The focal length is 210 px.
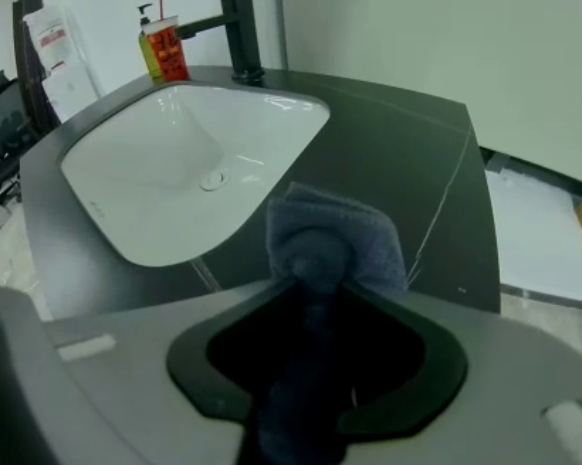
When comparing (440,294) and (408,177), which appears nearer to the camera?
(440,294)

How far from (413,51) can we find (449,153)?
40.7 centimetres

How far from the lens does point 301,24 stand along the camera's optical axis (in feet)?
1.32

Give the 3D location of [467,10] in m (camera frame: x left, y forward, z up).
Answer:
(-0.368, 0.193, 0.453)

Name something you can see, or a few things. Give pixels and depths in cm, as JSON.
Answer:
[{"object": "blue-grey cloth", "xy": [332, 227], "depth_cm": 11.0}]

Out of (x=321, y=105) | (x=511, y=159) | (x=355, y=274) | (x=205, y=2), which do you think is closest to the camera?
(x=355, y=274)

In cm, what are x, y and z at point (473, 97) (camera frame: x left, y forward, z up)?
(-45.9, 34.2, 32.2)

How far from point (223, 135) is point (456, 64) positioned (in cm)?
56.1

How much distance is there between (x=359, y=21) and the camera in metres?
0.34

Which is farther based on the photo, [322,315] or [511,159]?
[511,159]

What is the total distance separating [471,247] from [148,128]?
0.53 meters

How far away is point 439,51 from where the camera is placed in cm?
30.4

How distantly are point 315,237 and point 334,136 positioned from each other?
0.15 metres

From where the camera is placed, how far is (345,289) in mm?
100

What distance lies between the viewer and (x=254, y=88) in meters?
0.30

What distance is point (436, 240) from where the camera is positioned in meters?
0.13

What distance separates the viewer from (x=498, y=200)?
45.0 centimetres

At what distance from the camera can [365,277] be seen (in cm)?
10.7
